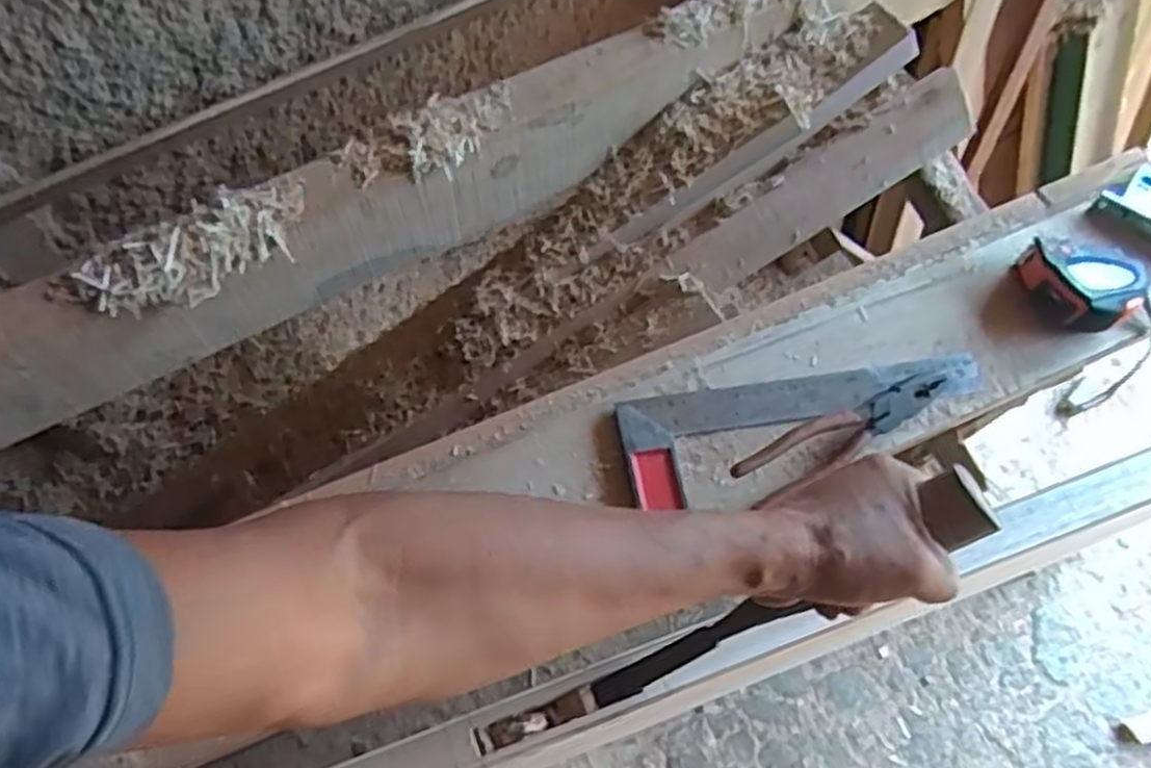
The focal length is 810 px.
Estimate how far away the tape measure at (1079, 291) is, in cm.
68.3
